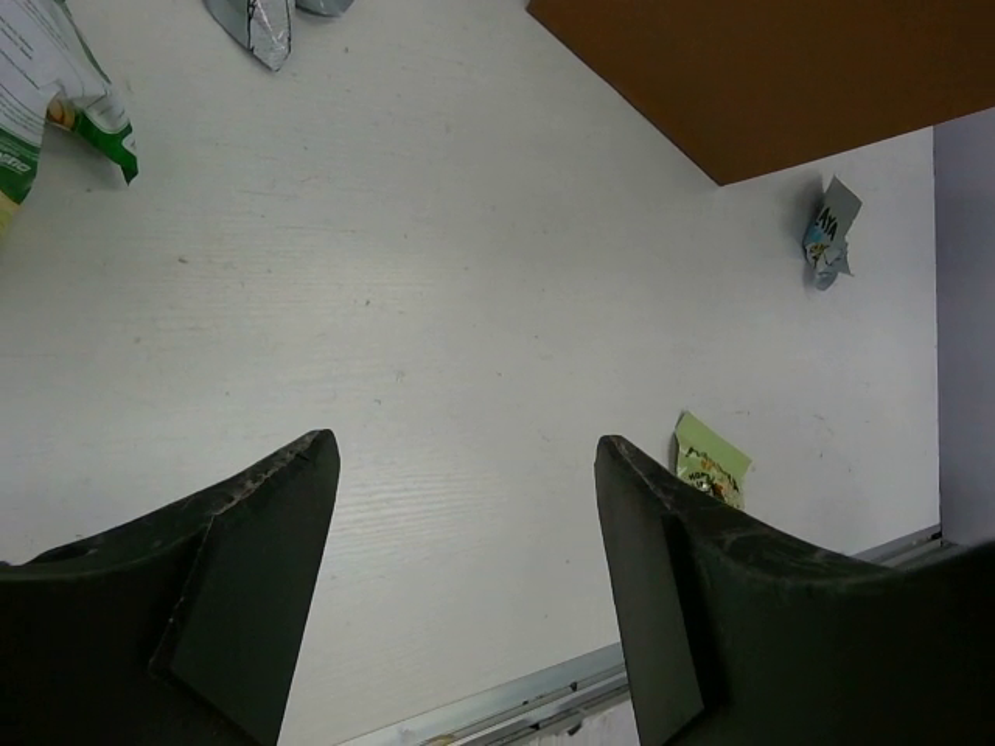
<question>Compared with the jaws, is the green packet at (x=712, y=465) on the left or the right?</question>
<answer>right</answer>
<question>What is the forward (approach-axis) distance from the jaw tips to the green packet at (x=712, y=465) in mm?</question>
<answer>165</answer>
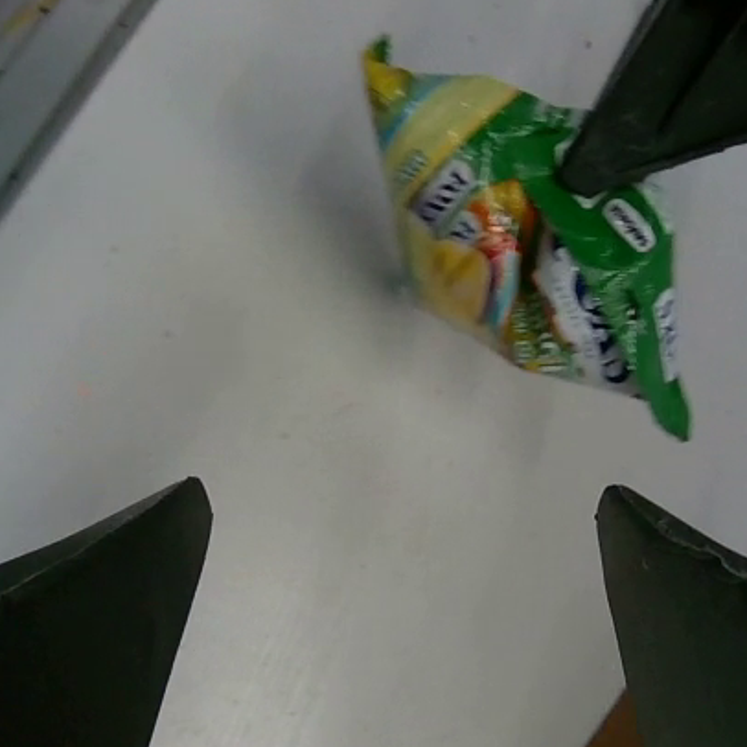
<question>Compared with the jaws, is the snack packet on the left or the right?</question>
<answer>right</answer>
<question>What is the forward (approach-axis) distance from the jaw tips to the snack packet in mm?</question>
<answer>126</answer>
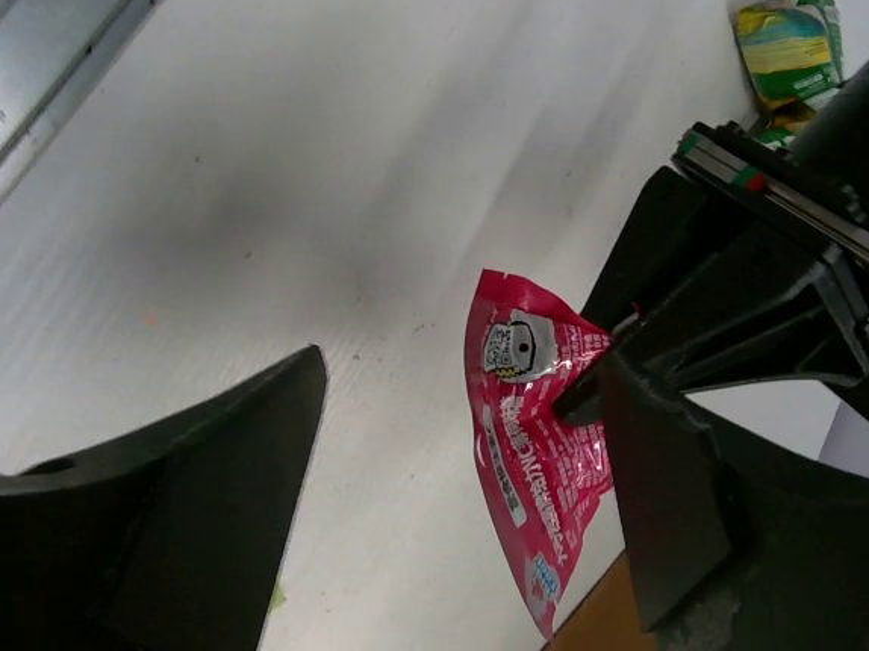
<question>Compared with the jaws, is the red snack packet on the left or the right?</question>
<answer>right</answer>
